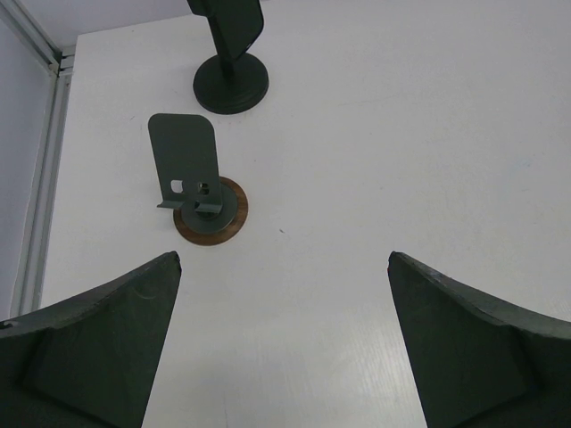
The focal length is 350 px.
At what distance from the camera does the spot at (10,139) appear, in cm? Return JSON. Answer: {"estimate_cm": 50.6}
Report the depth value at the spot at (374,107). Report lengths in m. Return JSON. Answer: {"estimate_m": 0.481}
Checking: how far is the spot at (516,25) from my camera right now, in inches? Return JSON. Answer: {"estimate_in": 20.6}
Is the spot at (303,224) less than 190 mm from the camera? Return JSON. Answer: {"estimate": false}
